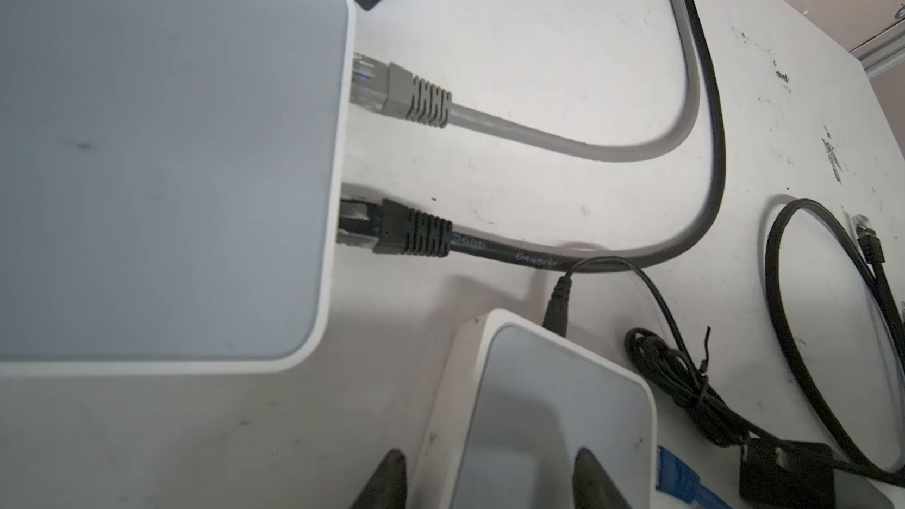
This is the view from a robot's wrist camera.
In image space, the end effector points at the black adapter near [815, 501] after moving down.
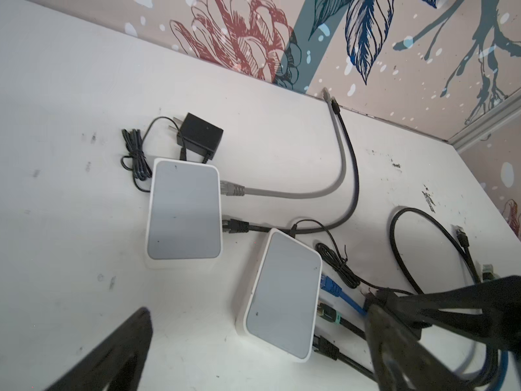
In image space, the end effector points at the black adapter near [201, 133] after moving up.
